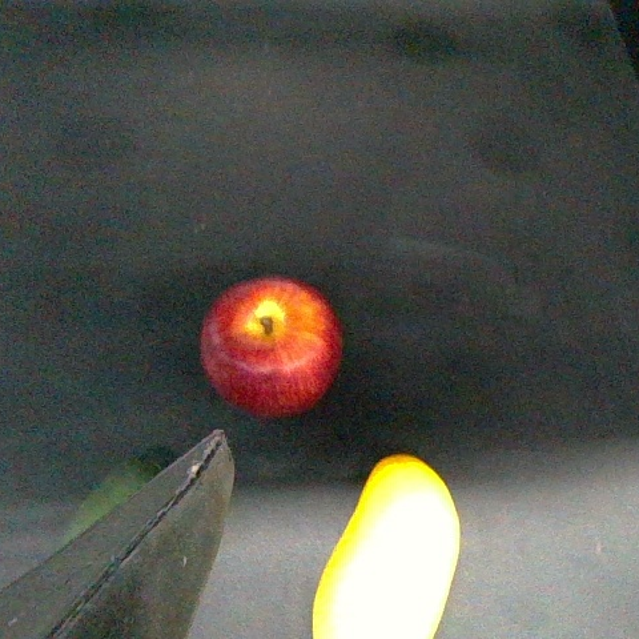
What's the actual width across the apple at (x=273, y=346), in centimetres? 7.6
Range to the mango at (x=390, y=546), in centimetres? 25.5
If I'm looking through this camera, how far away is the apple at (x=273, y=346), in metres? 0.277
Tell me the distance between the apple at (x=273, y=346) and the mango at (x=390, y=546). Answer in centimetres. 11.6
